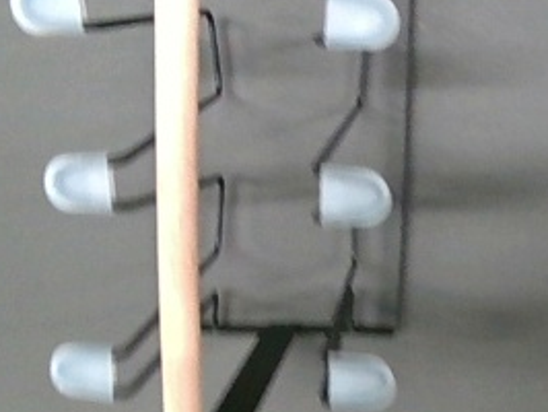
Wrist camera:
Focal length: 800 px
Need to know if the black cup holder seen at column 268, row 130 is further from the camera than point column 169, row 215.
Yes.
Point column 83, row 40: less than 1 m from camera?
Yes.
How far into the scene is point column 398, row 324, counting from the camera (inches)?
18 in.
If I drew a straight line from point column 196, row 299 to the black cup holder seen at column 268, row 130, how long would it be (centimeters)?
18 cm.
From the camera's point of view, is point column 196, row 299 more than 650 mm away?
No.
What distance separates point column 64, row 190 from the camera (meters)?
0.30 m.
